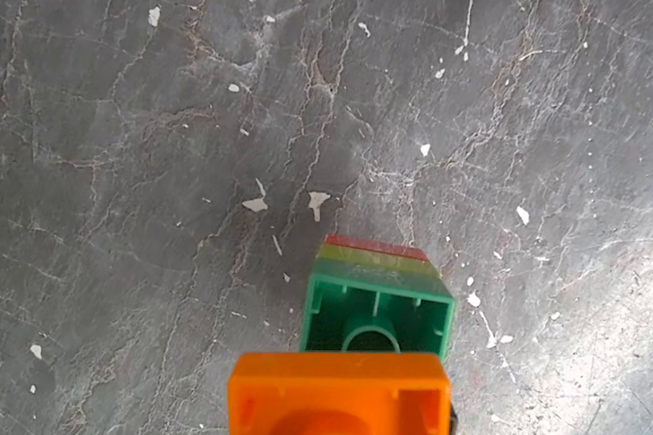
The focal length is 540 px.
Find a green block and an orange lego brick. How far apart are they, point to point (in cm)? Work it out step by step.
Green block: pixel (375, 309), depth ≈ 11.9 cm
Orange lego brick: pixel (337, 420), depth ≈ 8.0 cm
Difference in the image plane ≈ 1.4 cm
Depth difference = 11.9 - 8.0 = 3.9 cm
Distance = sqrt(difference in the image plane^2 + depth difference^2) = sqrt(1.4^2 + 3.9^2) = 4.1 cm
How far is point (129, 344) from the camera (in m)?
0.228
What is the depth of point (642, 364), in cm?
22.0
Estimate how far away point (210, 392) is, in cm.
23.0
